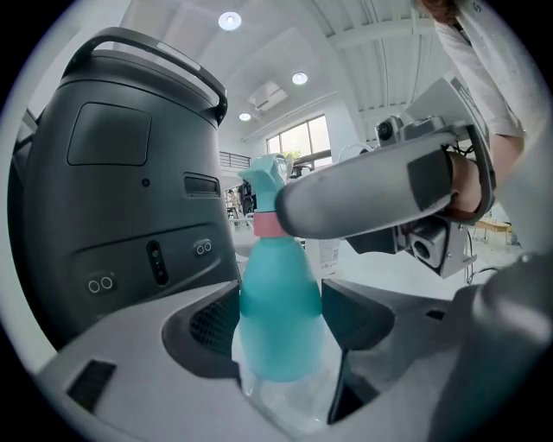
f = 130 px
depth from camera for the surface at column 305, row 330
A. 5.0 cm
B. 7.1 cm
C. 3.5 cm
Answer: B. 7.1 cm
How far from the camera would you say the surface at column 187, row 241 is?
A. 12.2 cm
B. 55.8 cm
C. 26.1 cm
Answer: C. 26.1 cm
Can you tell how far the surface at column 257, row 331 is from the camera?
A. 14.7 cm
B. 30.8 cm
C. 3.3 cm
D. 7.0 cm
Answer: D. 7.0 cm
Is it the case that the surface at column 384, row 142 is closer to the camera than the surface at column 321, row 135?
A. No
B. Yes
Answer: B. Yes
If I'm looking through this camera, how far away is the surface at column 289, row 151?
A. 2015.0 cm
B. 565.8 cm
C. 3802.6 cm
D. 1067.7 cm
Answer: B. 565.8 cm
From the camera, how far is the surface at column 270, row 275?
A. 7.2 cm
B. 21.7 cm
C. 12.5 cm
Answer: A. 7.2 cm
